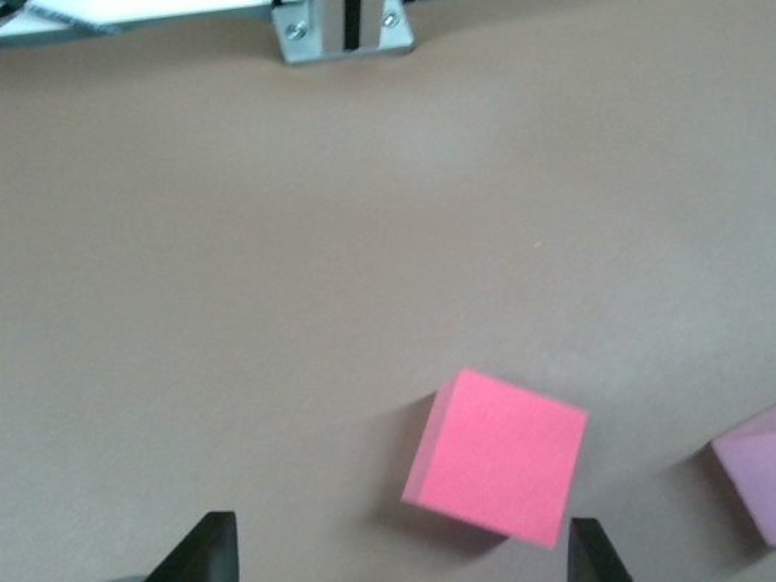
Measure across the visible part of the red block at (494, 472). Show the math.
True size ≈ 6.0 cm
Opposite edges: (477, 525), (522, 388)
Size in pixels = √((522 − 477)² + (525 − 388)²) = 144 px
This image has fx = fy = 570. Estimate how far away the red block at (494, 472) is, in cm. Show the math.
Depth = focal length × true size / size in pixels = 570 × 6.0 / 144 = 23.8 cm
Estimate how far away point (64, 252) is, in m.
0.287
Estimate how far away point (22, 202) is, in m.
0.291
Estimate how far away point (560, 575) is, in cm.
28.3
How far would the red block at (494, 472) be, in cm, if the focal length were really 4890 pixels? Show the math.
Depth = focal length × true size / size in pixels = 4890 × 6.0 / 144 = 203.8 cm
